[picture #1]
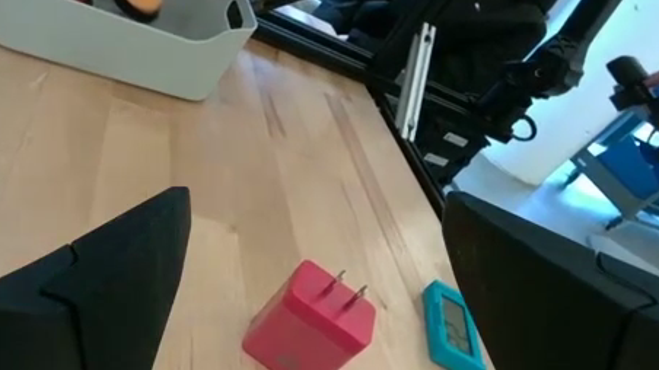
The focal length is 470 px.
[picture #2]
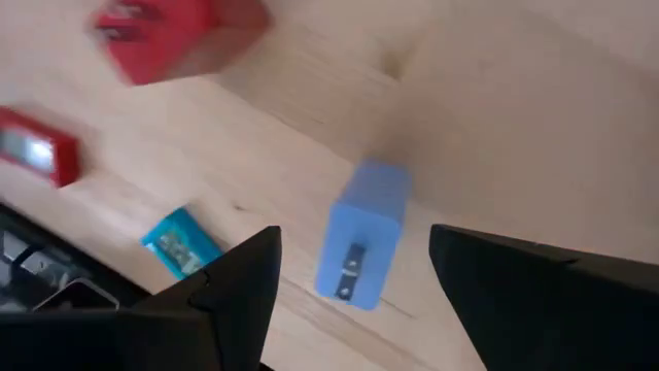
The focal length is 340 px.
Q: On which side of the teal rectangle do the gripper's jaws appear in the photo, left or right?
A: Right
